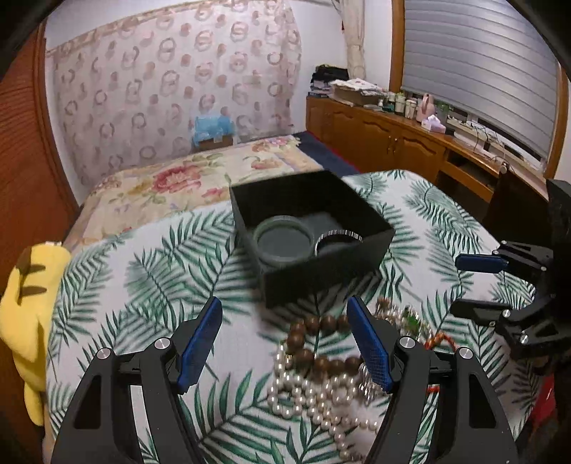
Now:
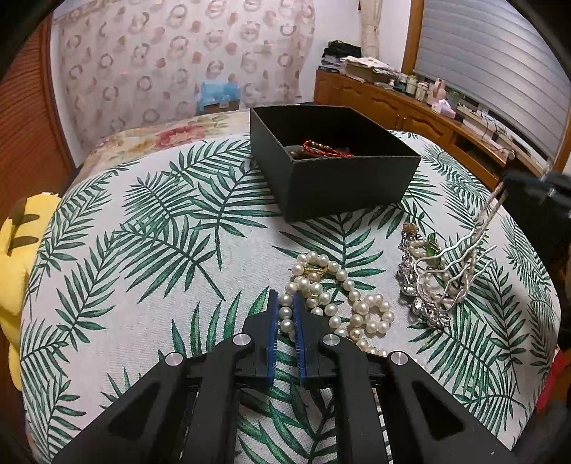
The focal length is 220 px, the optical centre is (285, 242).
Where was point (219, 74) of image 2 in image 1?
[211, 108]
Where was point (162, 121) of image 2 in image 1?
[159, 159]
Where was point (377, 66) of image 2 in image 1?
[365, 88]
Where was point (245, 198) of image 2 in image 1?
[231, 283]
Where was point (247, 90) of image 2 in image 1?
[241, 122]
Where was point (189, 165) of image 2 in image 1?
[180, 243]
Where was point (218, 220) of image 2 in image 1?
hidden
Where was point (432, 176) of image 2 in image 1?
[417, 224]
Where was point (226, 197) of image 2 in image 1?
[213, 282]
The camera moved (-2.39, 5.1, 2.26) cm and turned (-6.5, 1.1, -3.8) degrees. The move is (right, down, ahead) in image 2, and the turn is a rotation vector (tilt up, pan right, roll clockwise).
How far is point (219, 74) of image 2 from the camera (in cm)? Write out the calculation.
Same point in image 1: (211, 108)
Lens distortion: too large to triangulate
Estimated depth: about 144.3 cm
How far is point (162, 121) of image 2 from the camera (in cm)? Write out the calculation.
Same point in image 1: (159, 159)
Lens distortion: too large to triangulate
Estimated depth: about 151.8 cm
